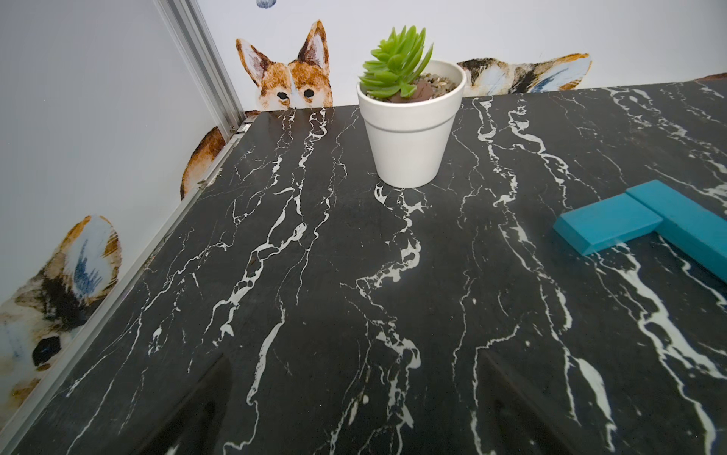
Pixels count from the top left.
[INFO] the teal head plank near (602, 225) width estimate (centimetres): 3
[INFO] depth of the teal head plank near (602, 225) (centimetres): 19
